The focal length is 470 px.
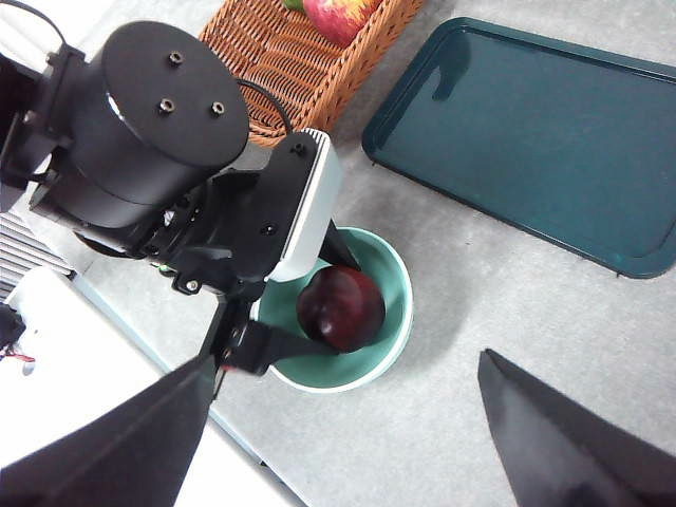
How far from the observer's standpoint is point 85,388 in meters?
0.457

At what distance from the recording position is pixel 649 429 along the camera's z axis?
28.6 cm

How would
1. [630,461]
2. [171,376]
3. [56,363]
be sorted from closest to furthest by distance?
1. [630,461]
2. [171,376]
3. [56,363]

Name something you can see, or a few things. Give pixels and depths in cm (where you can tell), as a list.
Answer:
- bowl (397,316)
- dark teal tray (538,137): 37.9 cm
- plum (340,307): 30.5 cm

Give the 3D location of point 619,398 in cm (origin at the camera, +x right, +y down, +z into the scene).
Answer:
(16.9, 9.1, 29.7)

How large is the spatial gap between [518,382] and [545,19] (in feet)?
1.381

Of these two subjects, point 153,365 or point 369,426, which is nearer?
point 369,426

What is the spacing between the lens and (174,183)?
0.184m

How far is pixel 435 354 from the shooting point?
13.70 inches

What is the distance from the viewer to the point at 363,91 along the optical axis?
18.48 inches

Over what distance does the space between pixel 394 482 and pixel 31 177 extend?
0.280 meters

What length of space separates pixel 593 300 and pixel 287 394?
0.768 feet

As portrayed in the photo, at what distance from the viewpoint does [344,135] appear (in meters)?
0.458

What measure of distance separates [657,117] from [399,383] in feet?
0.891

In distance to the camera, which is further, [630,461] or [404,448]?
[404,448]

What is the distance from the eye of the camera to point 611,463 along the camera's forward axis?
7.2 centimetres

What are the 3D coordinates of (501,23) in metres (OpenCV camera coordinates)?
(0.141, -0.209, 0.438)

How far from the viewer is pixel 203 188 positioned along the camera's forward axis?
0.773 ft
